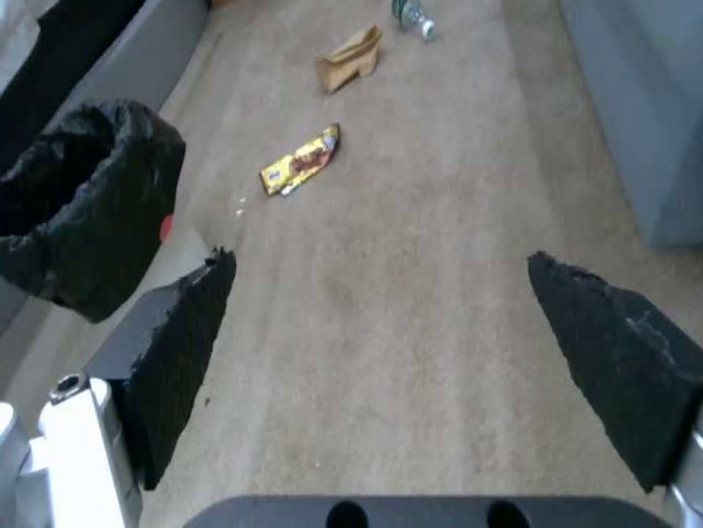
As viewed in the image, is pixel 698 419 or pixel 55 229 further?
pixel 55 229

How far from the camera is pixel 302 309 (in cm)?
62.6

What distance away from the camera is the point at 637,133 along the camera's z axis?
1.574 ft

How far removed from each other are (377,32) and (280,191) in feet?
1.365

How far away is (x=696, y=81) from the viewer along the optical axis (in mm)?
349

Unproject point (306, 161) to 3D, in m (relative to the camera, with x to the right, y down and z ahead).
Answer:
(-0.103, -0.176, 0.807)

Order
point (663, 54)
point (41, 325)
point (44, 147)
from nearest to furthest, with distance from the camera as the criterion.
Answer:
point (663, 54), point (44, 147), point (41, 325)

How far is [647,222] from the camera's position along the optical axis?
478 millimetres

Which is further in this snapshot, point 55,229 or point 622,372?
point 55,229

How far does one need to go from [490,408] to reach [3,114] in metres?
1.134

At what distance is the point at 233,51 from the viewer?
1262 mm

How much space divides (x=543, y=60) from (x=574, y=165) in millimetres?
246

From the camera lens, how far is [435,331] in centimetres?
53.2

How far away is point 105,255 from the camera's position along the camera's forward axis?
0.517m

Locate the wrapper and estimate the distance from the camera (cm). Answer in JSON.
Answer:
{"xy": [301, 159], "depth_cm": 81.2}

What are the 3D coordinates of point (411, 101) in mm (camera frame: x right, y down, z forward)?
(138, -282, 815)

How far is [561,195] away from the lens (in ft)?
1.892

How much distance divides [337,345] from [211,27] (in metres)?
1.327
